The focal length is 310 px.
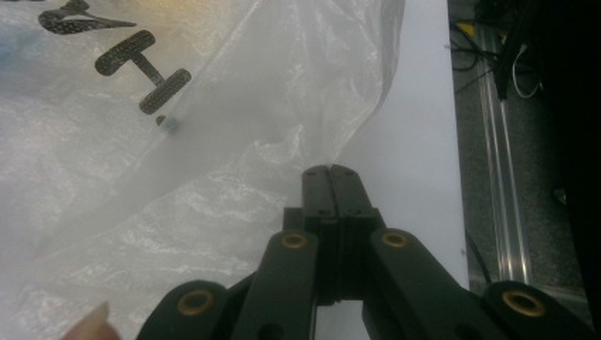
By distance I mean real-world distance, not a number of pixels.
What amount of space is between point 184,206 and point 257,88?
72mm

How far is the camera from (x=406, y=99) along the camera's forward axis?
17.4 centimetres

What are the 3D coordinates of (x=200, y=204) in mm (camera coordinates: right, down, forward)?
(-42, 14, 130)

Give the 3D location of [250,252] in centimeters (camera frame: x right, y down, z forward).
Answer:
(-1.9, 3.2, 11.9)

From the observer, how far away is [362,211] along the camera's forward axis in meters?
0.083

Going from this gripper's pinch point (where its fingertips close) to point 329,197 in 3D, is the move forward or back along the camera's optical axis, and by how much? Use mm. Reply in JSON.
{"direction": "back", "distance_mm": 22}

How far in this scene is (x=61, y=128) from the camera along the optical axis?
0.148 m

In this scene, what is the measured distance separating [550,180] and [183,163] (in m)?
1.201

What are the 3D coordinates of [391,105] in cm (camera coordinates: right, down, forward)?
(5.2, -3.7, 17.1)

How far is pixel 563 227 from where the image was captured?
0.924 metres

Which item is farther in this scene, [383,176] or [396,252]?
[383,176]

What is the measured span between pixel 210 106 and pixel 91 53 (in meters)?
0.073

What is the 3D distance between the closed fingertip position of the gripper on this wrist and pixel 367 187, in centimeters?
4.5

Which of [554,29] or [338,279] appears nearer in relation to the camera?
[338,279]

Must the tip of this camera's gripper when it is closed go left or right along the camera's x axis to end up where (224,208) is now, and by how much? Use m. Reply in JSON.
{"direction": "left", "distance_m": 0.040}

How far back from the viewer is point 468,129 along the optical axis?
1008mm

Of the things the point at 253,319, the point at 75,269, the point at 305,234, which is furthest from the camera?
the point at 75,269

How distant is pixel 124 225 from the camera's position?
4.78 inches

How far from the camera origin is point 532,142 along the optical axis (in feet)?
3.354

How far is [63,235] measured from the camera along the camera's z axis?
4.65 inches

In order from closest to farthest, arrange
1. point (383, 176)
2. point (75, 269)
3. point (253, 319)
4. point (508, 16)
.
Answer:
point (253, 319)
point (75, 269)
point (383, 176)
point (508, 16)

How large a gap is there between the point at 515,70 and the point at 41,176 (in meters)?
1.398

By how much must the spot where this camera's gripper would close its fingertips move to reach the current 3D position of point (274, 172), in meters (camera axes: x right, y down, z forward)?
(-0.020, -0.008, 0.025)

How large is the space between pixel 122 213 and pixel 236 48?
103 mm

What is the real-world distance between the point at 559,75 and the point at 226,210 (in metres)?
1.355

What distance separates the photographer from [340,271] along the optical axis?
81 mm

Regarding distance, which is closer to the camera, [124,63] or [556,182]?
[124,63]
